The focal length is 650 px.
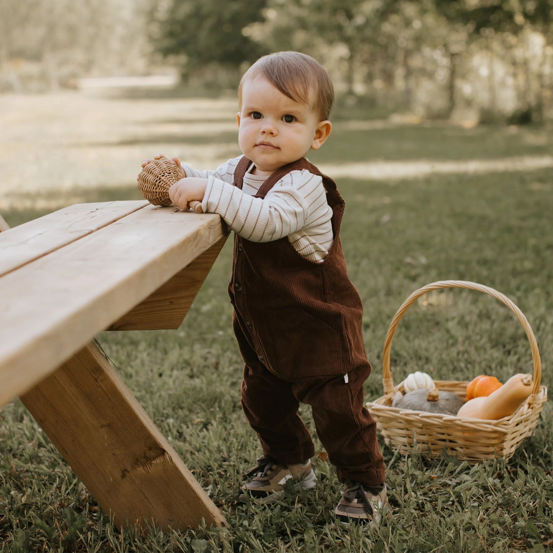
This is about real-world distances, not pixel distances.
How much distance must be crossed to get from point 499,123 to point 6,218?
12.0m

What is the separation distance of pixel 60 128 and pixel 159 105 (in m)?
9.22

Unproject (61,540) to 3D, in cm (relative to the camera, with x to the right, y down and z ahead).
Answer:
(-63, 78, 191)

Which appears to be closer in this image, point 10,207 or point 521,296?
point 521,296

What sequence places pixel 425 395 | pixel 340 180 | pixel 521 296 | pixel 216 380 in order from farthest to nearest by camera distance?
pixel 340 180, pixel 521 296, pixel 216 380, pixel 425 395

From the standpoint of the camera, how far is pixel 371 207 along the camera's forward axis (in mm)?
6363

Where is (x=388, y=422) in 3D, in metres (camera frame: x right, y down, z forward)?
(0.41, 0.54, 2.40)

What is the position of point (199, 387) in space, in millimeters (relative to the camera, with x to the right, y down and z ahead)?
(-339, 492, 2875)

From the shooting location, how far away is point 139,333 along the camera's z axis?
3.60m

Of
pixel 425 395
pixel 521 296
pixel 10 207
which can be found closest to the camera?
pixel 425 395

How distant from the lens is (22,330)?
0.84 metres

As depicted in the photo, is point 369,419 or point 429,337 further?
point 429,337

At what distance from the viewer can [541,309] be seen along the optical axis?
351cm

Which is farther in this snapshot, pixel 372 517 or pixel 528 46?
pixel 528 46

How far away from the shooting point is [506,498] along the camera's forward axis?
2.06 m

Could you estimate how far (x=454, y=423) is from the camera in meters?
2.25

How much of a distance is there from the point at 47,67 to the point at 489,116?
160ft

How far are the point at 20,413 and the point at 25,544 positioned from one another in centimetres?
99

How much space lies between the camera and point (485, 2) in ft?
47.1

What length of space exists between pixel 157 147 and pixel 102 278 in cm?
1124

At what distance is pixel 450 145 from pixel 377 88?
12.7m

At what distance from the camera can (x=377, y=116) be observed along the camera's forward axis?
1922 cm

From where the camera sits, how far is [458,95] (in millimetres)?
16375
